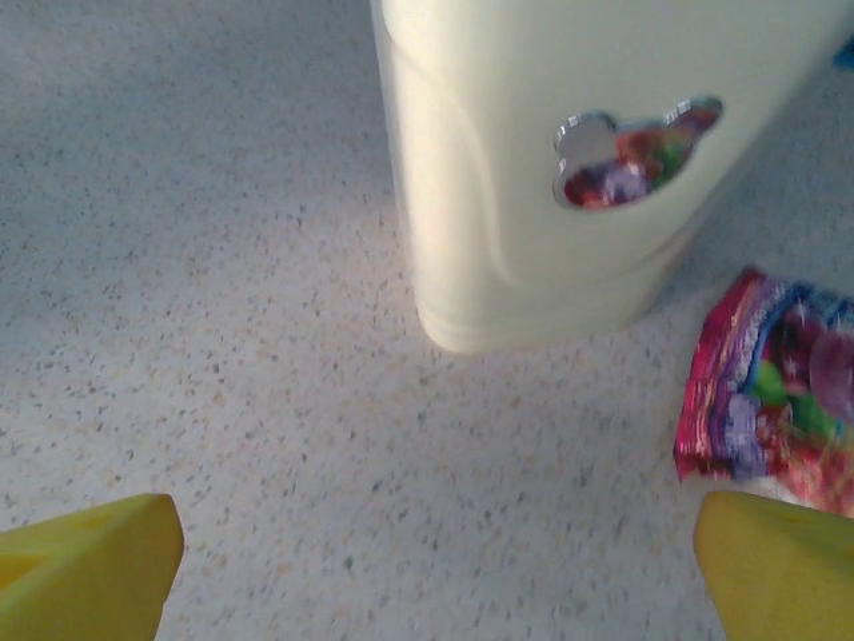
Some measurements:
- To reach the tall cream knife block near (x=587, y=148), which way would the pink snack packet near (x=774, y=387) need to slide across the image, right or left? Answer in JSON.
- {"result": "left"}
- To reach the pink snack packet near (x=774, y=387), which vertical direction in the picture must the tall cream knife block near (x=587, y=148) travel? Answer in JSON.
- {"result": "down"}
